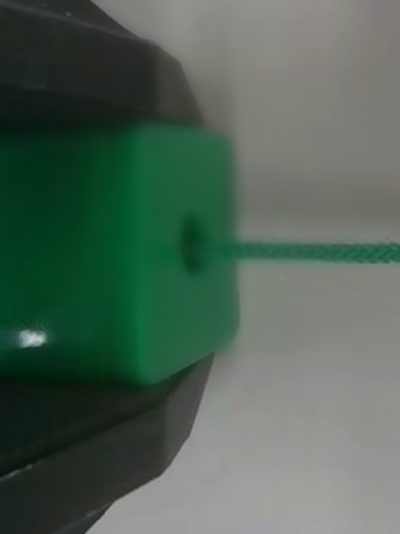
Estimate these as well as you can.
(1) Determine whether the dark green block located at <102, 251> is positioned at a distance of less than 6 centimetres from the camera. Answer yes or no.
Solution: no
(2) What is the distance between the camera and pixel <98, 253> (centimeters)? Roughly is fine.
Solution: 8 centimetres
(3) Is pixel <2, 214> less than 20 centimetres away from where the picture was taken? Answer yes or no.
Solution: yes
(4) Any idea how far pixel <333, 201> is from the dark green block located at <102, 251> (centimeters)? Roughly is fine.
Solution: 3 centimetres
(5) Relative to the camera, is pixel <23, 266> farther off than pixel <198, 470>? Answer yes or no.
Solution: no
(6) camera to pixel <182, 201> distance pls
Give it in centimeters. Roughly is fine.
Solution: 8 centimetres
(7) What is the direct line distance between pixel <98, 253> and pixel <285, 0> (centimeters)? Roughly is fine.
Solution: 4 centimetres
